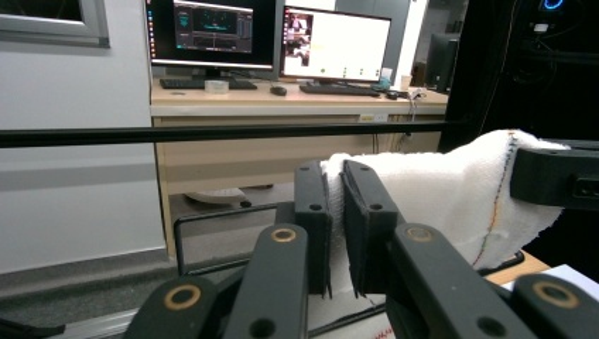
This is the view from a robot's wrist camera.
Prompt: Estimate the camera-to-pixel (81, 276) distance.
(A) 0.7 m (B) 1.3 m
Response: (B) 1.3 m

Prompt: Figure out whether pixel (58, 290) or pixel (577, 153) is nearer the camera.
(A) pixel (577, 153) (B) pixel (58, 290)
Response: (A) pixel (577, 153)

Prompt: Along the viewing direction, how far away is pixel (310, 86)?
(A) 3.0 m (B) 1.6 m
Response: (B) 1.6 m

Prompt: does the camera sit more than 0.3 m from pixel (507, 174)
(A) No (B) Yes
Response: (A) No

